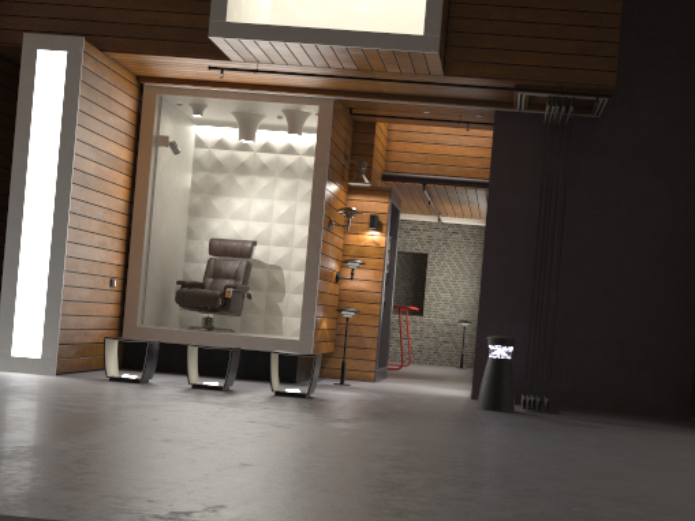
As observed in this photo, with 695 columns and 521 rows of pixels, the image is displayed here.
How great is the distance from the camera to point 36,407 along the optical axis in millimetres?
7989

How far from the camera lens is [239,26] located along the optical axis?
10.6m

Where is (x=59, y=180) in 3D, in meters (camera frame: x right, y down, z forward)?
(-2.60, -0.72, 11.20)

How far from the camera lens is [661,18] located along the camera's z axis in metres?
12.5

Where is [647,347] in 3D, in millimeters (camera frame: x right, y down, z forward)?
(3100, 893, 12295)

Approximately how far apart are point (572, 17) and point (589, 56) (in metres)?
0.40

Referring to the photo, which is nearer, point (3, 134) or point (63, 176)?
point (63, 176)

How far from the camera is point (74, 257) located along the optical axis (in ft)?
37.3

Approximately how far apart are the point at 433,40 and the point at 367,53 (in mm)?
630

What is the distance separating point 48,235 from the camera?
11184 millimetres

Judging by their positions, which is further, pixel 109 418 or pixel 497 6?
pixel 497 6

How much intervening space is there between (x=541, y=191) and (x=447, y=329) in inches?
424

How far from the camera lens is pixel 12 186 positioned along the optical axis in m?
11.2

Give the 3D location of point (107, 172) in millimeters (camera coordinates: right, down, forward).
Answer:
(-2353, -860, 12119)

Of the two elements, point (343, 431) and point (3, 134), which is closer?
point (343, 431)

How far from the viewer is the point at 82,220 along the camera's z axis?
11530 millimetres

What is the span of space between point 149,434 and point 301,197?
7.74m

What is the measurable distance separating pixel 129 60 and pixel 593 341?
5438mm

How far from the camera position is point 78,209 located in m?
11.4

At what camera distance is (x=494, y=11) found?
11270mm

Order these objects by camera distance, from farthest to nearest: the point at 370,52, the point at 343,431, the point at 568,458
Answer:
the point at 370,52 → the point at 343,431 → the point at 568,458

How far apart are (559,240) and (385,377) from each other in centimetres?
443

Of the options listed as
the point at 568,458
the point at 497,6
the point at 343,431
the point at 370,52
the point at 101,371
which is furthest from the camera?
the point at 101,371
